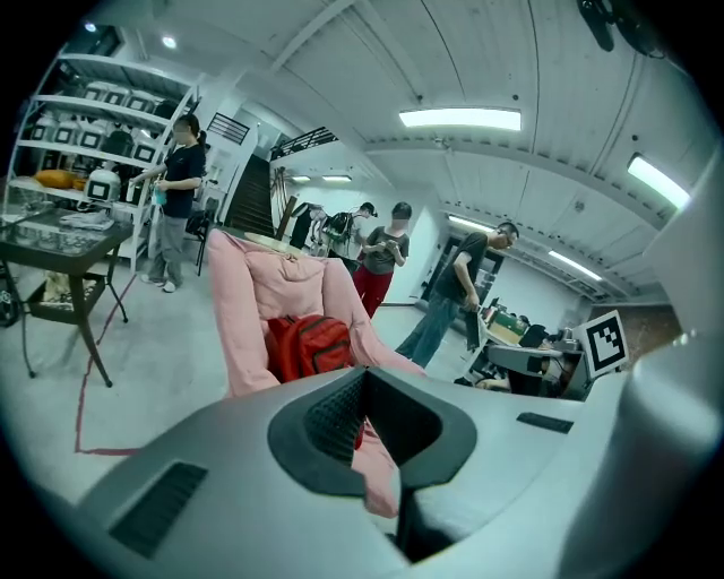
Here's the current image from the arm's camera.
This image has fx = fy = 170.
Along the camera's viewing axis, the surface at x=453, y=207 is 368.9 centimeters out.
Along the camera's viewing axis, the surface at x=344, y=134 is 235.1 centimeters out.
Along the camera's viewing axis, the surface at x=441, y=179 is 290.8 centimeters out.
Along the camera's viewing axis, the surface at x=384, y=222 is 381.0 centimeters out.
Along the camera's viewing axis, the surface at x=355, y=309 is 79.3 centimeters out.
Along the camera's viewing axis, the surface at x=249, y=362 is 28.8 centimeters out.
